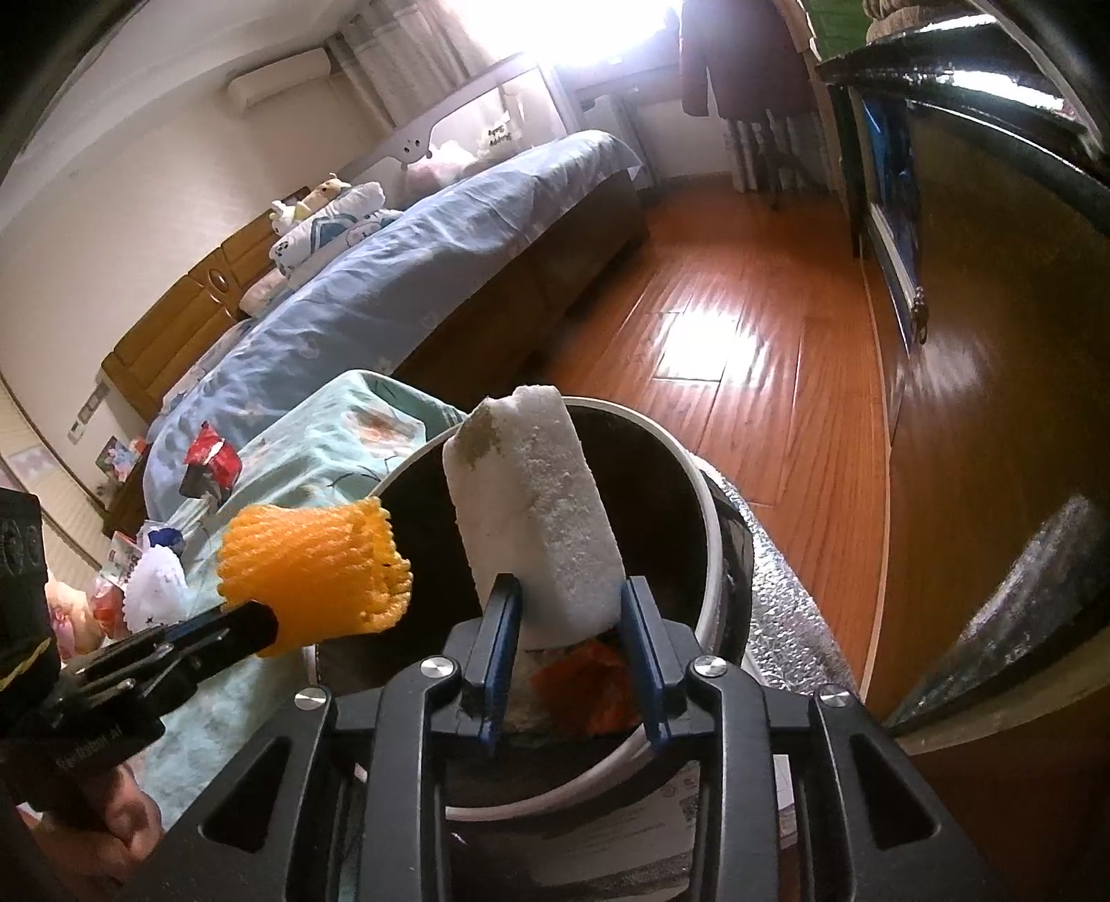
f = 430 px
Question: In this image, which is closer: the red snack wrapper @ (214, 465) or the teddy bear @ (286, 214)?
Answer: the red snack wrapper

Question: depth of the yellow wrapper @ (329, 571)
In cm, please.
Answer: 13.2 centimeters

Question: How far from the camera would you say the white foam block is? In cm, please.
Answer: 11.4 centimeters

